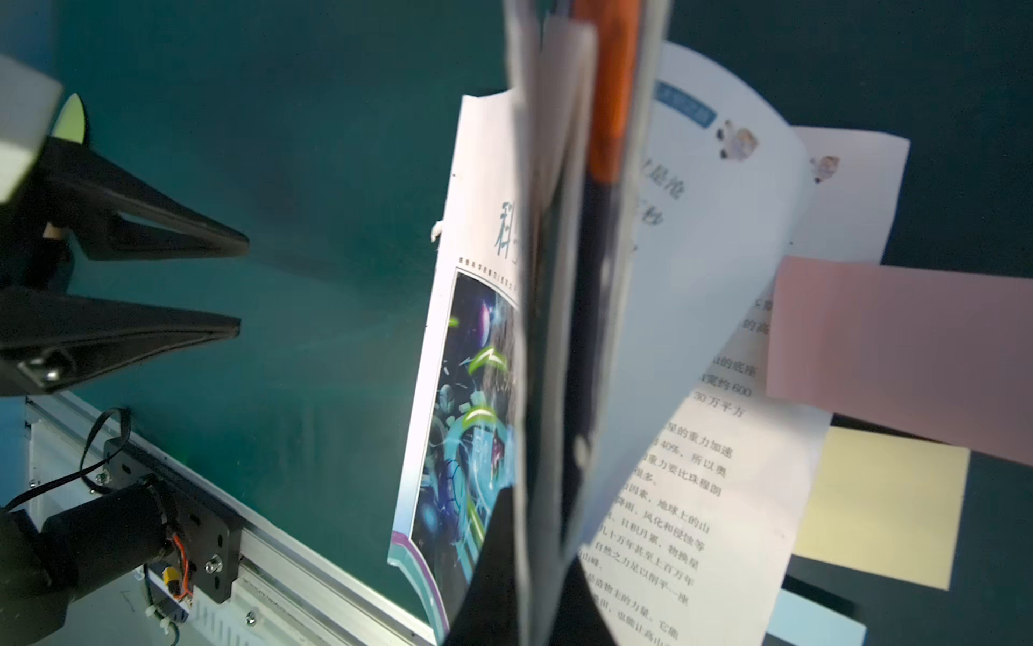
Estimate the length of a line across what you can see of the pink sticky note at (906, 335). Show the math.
Real size ≈ 5.5 cm
Opposite edges: (898, 429), (913, 269)
Apparent size = √((913 − 898)² + (429 − 269)²) = 161 px
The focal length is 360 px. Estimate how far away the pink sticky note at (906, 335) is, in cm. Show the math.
Depth = focal length × real size / apparent size = 360 × 5.5 / 161 = 12.3 cm
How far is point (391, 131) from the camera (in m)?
0.218
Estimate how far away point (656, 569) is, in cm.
16.9
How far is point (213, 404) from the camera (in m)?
0.301
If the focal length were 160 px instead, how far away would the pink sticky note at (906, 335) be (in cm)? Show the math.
Depth = focal length × real size / apparent size = 160 × 5.5 / 161 = 5.5 cm
